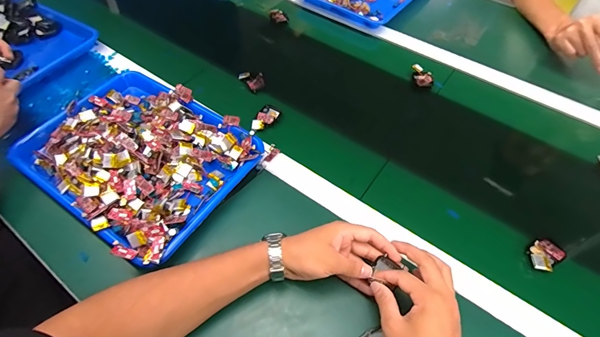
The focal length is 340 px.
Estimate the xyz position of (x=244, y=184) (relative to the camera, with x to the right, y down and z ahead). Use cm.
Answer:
(-8.6, 2.4, 52.5)

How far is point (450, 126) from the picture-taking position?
80.4cm

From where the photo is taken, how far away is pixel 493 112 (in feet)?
4.251

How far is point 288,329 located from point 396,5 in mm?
749

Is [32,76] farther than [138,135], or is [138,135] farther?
[32,76]

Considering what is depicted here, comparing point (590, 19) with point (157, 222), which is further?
point (590, 19)

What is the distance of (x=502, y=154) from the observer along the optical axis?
107.0 cm

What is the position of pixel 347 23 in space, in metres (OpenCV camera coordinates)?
(0.108, -0.333, 0.782)

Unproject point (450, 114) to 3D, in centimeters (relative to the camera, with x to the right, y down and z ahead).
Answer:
(34.3, -12.2, 78.0)

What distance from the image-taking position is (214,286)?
38.5 centimetres

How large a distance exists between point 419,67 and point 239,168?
0.416m

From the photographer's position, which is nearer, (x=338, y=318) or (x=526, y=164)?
(x=338, y=318)

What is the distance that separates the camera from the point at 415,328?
336mm

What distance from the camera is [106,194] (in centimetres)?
46.3

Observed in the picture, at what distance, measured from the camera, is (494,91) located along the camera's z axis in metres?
1.277

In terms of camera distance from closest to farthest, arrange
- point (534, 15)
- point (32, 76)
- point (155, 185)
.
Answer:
point (155, 185)
point (32, 76)
point (534, 15)

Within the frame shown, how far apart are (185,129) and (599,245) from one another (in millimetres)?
879

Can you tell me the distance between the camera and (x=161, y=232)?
0.437 meters

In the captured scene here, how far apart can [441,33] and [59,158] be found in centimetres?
78.1

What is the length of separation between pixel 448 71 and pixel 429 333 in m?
0.534

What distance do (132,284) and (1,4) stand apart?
2.474 ft

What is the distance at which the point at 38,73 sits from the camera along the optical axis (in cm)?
63.4

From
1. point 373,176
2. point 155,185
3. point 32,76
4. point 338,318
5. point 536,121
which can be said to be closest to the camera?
point 338,318
